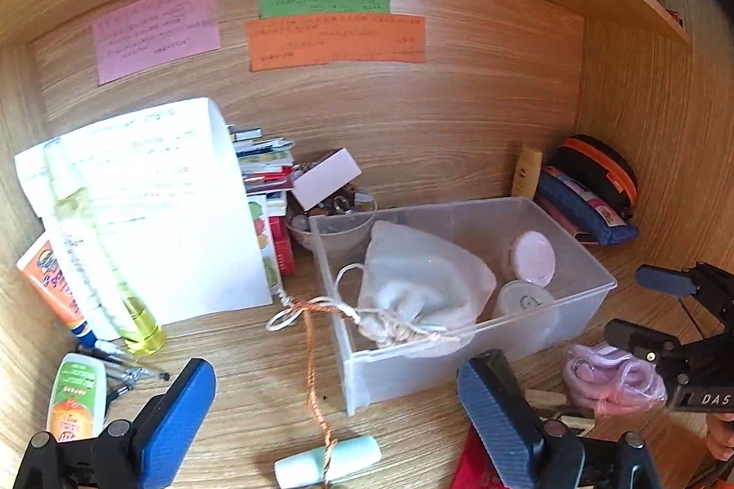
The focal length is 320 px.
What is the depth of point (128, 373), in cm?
24.2
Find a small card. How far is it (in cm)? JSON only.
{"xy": [315, 185], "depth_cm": 31.6}
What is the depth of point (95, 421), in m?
0.19
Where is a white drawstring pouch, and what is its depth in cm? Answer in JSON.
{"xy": [421, 288], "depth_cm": 19.7}
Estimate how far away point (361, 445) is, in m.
0.20
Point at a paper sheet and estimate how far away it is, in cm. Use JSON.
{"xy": [295, 40], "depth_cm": 27.5}
